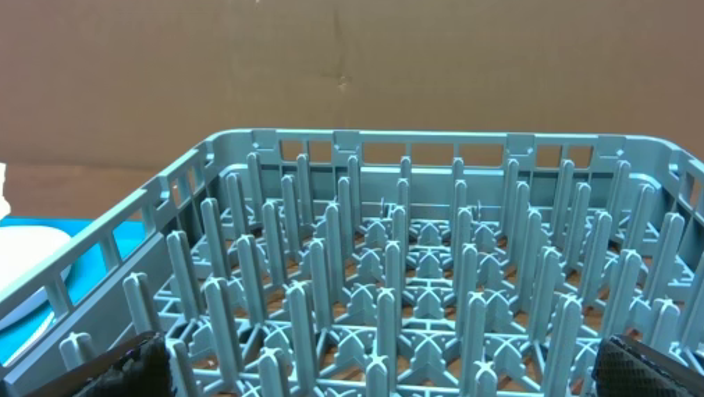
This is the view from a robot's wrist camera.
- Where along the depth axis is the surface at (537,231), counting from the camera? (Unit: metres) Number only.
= 0.352
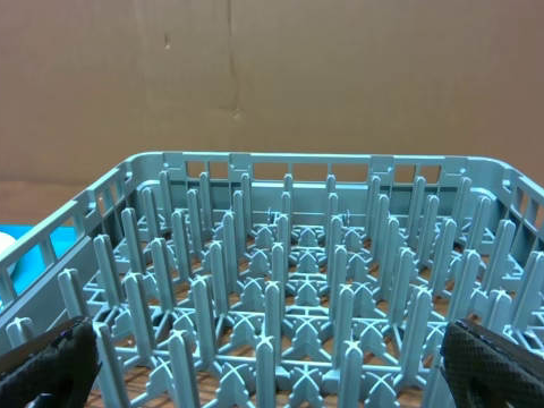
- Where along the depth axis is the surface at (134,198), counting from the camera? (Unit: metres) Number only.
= 0.464
